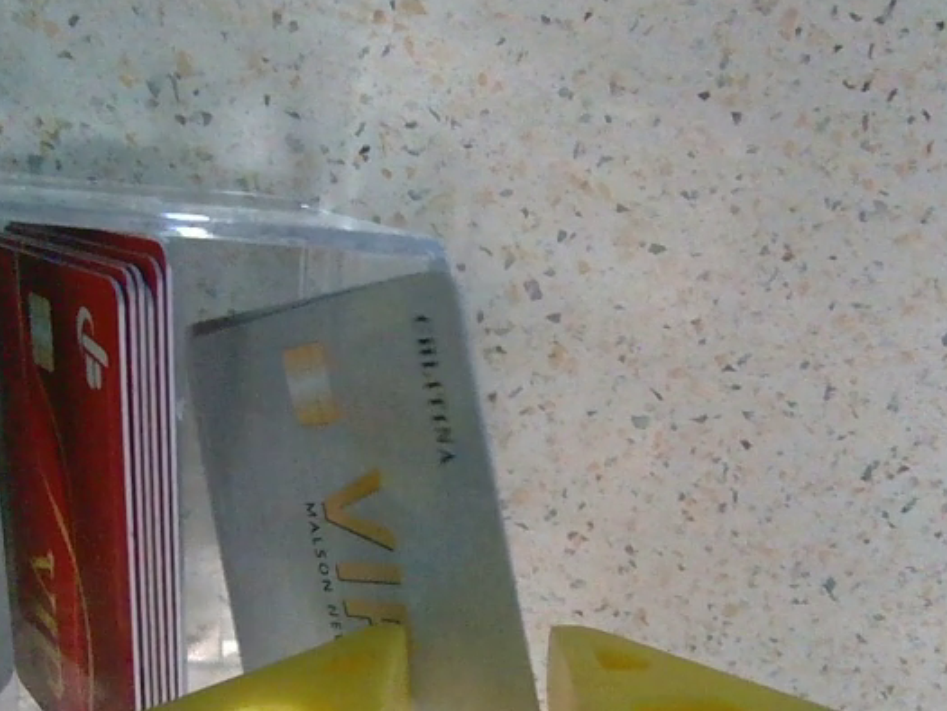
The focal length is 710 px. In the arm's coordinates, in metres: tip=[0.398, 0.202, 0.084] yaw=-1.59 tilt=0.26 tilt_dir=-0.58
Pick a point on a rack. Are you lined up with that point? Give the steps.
Rack: at (251, 228)
Going straight down, the gripper lands at: (478, 659)
Gap right in the picture ~ -0.035 m
Gap up in the picture ~ 0.055 m
Picture right, in the arm's axes = (cos(yaw), sin(yaw)) = (cos(-1.59), sin(-1.59)) = (-0.019, -1.000)
Picture up, in the arm's axes = (-sin(yaw), cos(yaw)) = (1.000, -0.019)
Move = gap right * picture right + gap up * picture up = -0.035 * (-0.019, -1.000) + 0.055 * (1.000, -0.019) = (0.056, 0.034) m
Goal = tip + move = (0.398, 0.202) + (0.056, 0.034) = (0.454, 0.236) m
Length of the move = sqrt(0.056**2 + 0.034**2) = 0.066 m
Lined up (within 0.02 m)? 0.066 >= 0.02, so no
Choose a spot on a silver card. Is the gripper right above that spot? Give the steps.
Silver card: at (358, 444)
Going straight down, the gripper lands at: (478, 659)
Gap right in the picture ~ -0.015 m
Gap up in the picture ~ 0.028 m
Picture right, in the arm's axes = (cos(yaw), sin(yaw)) = (cos(-1.59), sin(-1.59)) = (-0.019, -1.000)
Picture up, in the arm's axes = (-sin(yaw), cos(yaw)) = (1.000, -0.019)
Move = gap right * picture right + gap up * picture up = -0.015 * (-0.019, -1.000) + 0.028 * (1.000, -0.019) = (0.028, 0.014) m
Goal = tip + move = (0.398, 0.202) + (0.028, 0.014) = (0.426, 0.216) m
Length of the move = sqrt(0.028**2 + 0.014**2) = 0.031 m
Lined up (within 0.02 m)? 0.031 >= 0.02, so no
